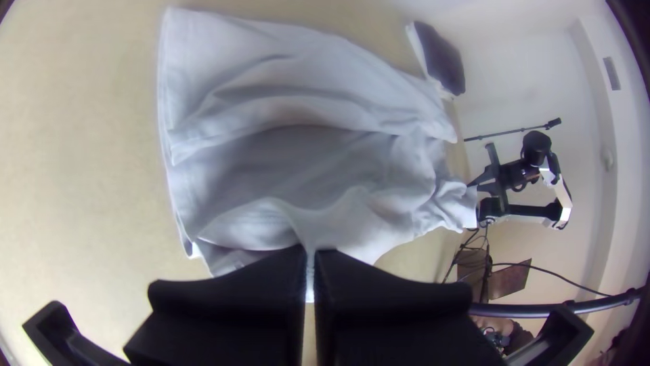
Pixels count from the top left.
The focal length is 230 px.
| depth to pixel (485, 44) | 109.8 centimeters |
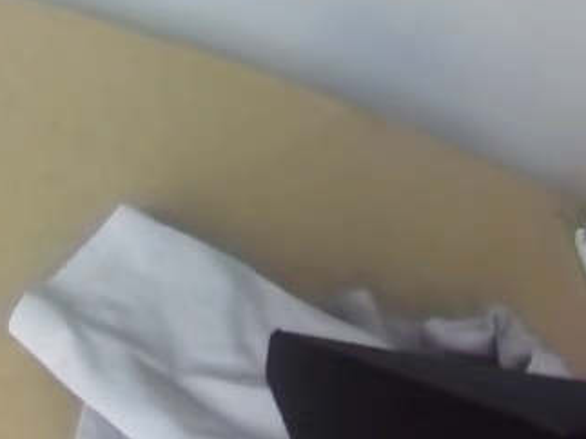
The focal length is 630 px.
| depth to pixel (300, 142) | 48.4 centimeters |
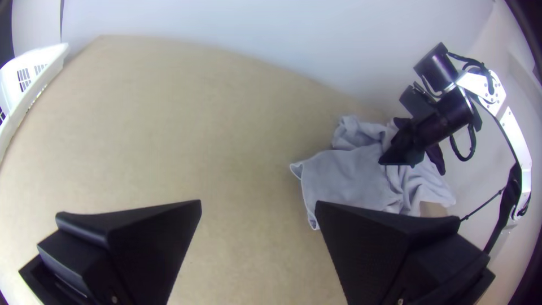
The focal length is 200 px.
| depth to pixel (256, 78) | 38.4 centimeters |
